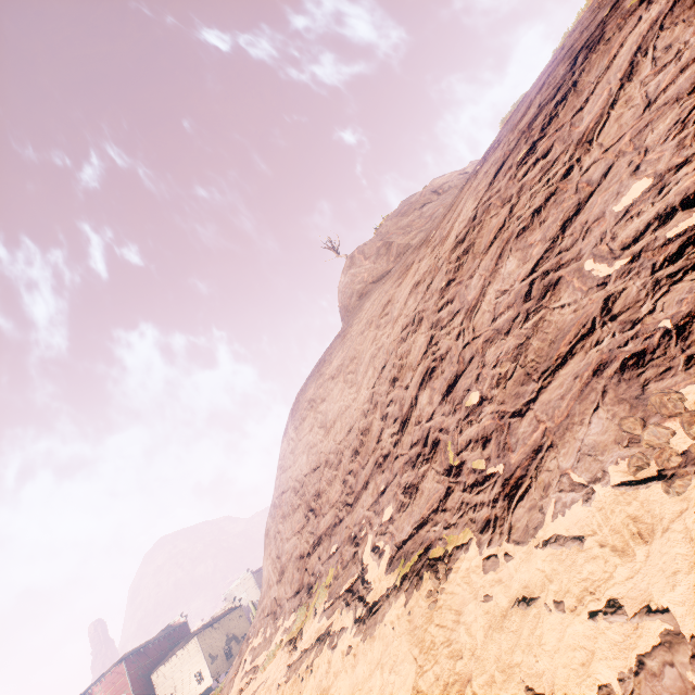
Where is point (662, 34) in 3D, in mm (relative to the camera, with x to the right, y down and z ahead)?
(3848, -3821, 4238)

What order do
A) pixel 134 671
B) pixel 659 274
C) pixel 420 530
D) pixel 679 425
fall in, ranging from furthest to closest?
pixel 134 671 → pixel 420 530 → pixel 659 274 → pixel 679 425

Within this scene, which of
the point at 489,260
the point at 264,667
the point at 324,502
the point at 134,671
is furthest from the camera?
the point at 134,671

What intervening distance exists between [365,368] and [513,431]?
30.1ft

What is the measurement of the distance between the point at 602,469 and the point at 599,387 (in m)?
0.76

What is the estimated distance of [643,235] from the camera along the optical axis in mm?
3191

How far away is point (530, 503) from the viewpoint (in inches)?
117

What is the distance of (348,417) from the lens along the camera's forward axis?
13078 millimetres

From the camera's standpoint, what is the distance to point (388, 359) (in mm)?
10773

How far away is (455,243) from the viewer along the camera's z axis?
8.69 meters

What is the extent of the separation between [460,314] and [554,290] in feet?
8.60

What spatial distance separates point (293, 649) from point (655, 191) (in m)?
9.60

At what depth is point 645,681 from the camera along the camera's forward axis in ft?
4.56

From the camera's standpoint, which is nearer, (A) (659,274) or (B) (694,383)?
(B) (694,383)

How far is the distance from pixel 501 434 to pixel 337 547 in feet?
22.6

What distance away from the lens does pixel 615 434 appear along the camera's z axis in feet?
8.02

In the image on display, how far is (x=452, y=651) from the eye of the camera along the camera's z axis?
2.70 meters

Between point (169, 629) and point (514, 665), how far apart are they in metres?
81.0

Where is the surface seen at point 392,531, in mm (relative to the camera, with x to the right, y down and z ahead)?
(768, 3139, 5926)

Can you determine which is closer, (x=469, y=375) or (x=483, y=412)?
(x=483, y=412)

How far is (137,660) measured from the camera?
52.8 metres

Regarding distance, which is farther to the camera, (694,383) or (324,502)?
(324,502)

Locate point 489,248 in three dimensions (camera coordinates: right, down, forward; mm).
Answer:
(2745, -1924, 6730)
